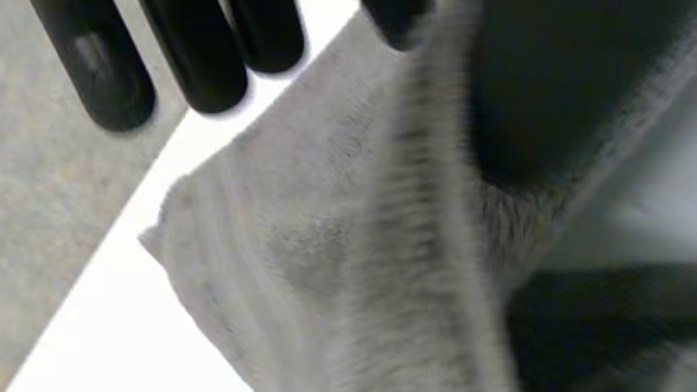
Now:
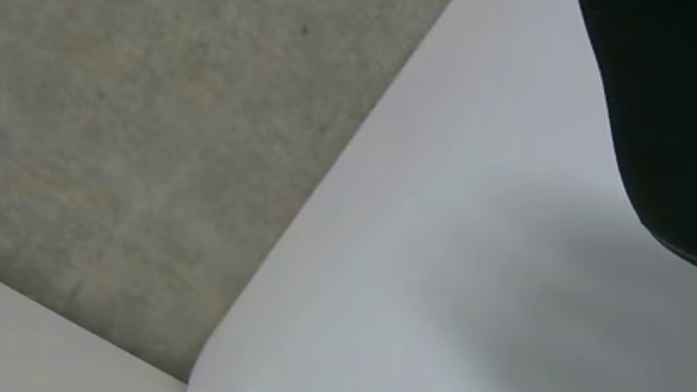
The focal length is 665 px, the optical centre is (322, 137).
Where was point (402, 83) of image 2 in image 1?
[183, 132]
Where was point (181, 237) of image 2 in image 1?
out of view
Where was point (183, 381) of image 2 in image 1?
out of view
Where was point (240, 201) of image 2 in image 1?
[19, 263]
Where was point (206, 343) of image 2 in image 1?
out of view
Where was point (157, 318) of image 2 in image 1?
out of view
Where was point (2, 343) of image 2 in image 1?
out of view
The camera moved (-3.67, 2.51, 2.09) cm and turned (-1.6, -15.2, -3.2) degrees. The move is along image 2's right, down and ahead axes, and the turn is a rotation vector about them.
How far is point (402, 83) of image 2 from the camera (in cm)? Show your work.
Same point in image 1: (183, 132)
Lens distortion: small
Corrected for the turn = (183, 132) rotated by (1.6, 15.2, 3.2) degrees = (362, 111)
Disparity in x = 362 - 402 = -40 px
Pixels from centre = 362 - 322 = 40 px
Depth = (focal length * move right - pixels from centre * move ahead) / disparity = (665 * (-3.67) - 40 * 2.09) / (-40) = (-2440.55 - 83.6) / (-40) = -2524.15 / (-40) = 63.1 cm
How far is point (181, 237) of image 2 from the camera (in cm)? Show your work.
Same point in image 1: out of view, so can't triangulate
Depth ~ 64.9 cm
